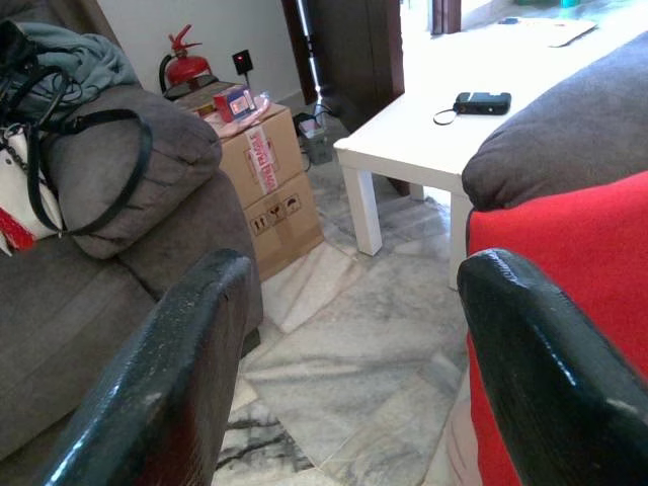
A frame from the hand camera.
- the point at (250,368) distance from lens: 950 mm
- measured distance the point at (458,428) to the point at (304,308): 475 mm
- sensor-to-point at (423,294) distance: 1009 mm
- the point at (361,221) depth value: 1065 mm
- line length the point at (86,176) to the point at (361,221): 641 mm
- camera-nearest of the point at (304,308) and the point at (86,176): the point at (86,176)
